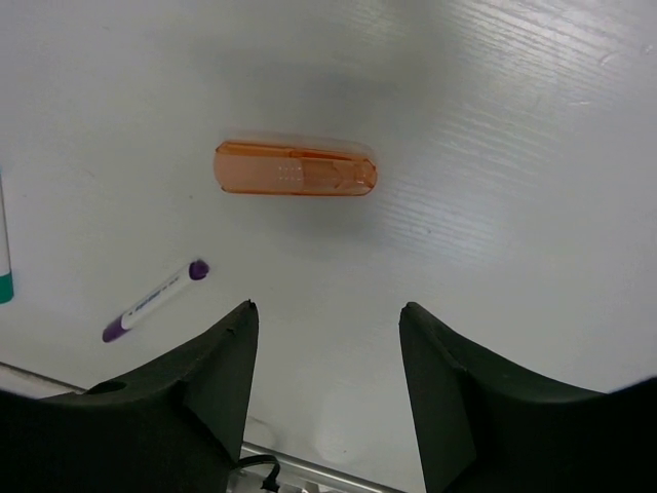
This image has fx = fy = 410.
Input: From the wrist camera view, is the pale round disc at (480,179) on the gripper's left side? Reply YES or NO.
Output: The camera can't see the pale round disc from here.
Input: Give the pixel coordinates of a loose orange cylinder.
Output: (295,169)
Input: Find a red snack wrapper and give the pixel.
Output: I can't see the red snack wrapper here.
